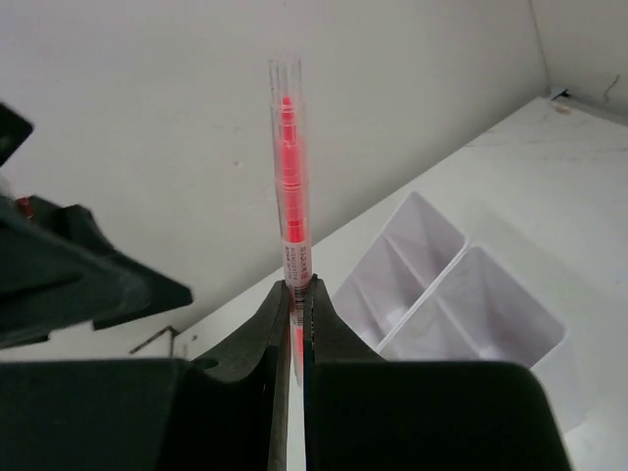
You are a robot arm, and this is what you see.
1. Which is farther from the spot the photo was taken from, point column 604, row 329 or point column 225, row 94?
Point column 225, row 94
2. Looking at this photo, is point column 345, row 116 or point column 182, row 46 farther from where the picture was taken?
Point column 345, row 116
3. Distance of point column 546, row 287 from the lens?
37.6cm
4. Please report the distance between the lens and point column 332, row 167.
58.8cm
